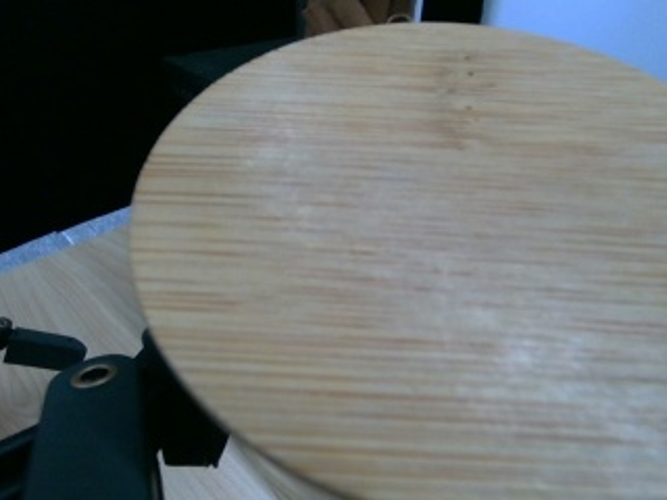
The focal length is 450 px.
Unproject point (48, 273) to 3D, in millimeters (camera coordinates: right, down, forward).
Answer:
(-271, 23, 455)

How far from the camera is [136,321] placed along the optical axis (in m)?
0.407

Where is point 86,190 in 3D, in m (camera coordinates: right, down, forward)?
(-0.626, -0.152, 1.206)

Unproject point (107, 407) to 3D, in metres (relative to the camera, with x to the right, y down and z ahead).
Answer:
(-0.032, 0.023, 0.068)

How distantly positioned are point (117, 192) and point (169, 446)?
4.310 feet

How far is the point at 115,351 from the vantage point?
38.2 centimetres

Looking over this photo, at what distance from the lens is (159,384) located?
79mm

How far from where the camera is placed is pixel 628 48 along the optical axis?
138.6 cm

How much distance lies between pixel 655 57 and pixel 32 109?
5.682 ft

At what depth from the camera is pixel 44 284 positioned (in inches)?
17.45

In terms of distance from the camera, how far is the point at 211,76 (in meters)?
0.262

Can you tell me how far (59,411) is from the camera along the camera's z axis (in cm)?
6.7

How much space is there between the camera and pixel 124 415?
67 mm

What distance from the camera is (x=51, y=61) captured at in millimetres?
1021

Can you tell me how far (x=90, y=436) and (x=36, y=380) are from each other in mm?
361
